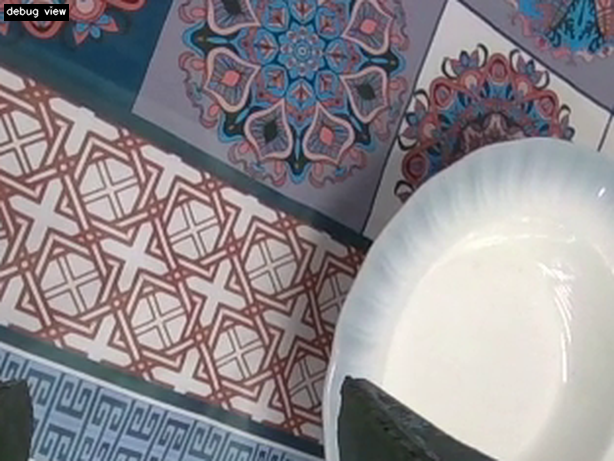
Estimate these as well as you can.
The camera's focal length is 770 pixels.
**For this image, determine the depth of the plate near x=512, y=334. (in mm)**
380

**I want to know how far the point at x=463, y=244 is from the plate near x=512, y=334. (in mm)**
61

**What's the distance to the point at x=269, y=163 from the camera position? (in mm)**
317

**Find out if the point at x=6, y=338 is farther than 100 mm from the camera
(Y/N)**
Y

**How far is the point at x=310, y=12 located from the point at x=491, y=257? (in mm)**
136

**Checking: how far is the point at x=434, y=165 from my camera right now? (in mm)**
362

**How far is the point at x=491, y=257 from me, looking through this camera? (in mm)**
365

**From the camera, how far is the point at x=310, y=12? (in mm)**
325

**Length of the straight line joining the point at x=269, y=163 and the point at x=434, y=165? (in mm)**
84

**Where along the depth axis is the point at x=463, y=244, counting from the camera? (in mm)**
348

